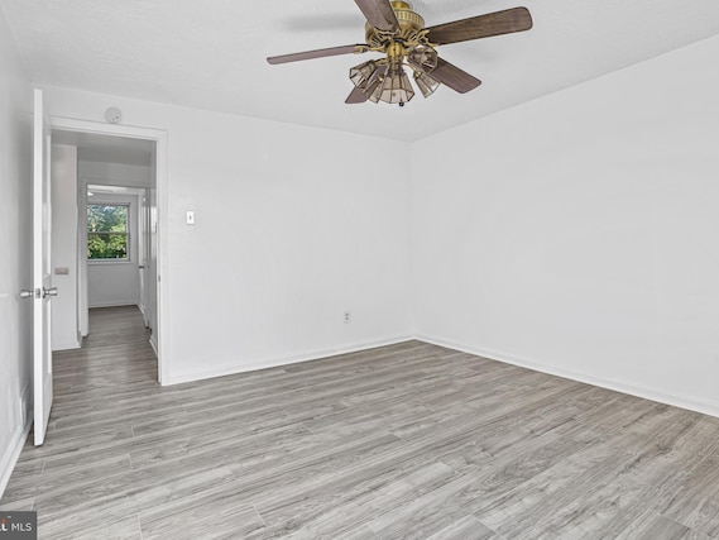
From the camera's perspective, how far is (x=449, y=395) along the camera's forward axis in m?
3.19

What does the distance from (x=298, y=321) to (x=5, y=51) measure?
2.96 metres

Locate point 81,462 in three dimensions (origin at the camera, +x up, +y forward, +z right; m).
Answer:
(-1.04, 2.23, -1.51)

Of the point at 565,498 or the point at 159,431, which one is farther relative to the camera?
the point at 159,431

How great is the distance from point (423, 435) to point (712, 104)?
2806 mm

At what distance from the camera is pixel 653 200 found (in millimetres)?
2988

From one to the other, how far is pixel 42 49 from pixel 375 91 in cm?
214

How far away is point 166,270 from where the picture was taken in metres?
3.56

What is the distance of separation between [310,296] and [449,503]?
275cm

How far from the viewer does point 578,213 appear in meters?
3.43

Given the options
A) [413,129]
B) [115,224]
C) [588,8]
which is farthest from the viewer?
[115,224]

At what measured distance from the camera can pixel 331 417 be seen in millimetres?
2794

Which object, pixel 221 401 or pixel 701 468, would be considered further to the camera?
pixel 221 401

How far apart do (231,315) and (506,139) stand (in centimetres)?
308

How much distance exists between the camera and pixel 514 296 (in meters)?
3.99

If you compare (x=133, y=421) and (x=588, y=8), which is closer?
(x=588, y=8)

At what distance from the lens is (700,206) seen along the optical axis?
277 cm

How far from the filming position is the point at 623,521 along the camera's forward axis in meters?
1.73

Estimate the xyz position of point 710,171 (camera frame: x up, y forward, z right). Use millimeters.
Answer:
(639, 2719, 2276)

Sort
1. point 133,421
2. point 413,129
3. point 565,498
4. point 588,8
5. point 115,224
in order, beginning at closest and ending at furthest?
point 565,498 → point 588,8 → point 133,421 → point 413,129 → point 115,224

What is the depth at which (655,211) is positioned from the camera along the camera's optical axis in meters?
2.98

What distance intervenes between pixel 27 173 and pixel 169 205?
1016 mm

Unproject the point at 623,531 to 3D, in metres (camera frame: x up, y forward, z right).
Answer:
(-1.05, 1.67, 1.06)
